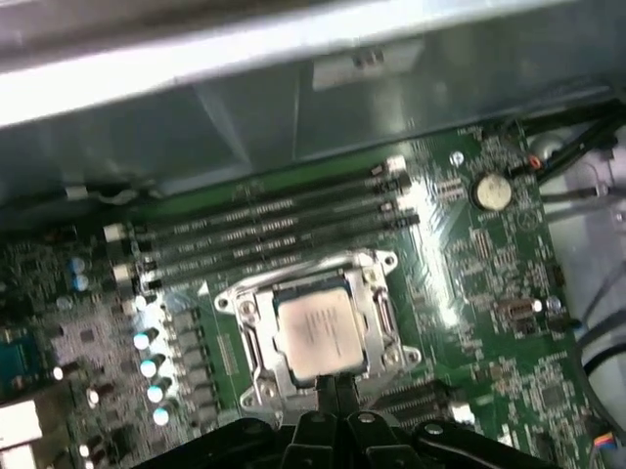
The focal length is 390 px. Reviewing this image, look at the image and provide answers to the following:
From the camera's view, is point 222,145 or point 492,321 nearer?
point 222,145

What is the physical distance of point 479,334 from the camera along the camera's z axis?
0.220m

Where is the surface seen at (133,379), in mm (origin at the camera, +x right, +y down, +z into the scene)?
(-96, 76, 208)

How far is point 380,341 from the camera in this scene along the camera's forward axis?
0.686ft

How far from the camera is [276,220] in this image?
212 millimetres

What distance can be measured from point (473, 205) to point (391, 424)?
0.149 m

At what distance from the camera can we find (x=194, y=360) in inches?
7.99

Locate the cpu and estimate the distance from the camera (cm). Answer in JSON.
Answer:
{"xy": [319, 335], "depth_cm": 20.6}

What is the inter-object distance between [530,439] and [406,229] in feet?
0.465

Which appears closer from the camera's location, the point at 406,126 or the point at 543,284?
the point at 406,126

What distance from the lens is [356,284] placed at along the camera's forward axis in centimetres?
20.9

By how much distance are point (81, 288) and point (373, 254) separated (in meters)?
0.154

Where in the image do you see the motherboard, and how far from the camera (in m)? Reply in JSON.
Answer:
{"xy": [490, 284], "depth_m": 0.221}

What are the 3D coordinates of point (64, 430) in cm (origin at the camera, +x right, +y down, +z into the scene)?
(-13.0, 10.1, 20.2)

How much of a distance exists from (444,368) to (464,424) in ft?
0.097

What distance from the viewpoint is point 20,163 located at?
12.0 cm

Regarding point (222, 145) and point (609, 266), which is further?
point (609, 266)

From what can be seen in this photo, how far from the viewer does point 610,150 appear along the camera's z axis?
24.1 centimetres

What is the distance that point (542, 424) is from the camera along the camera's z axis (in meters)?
0.222
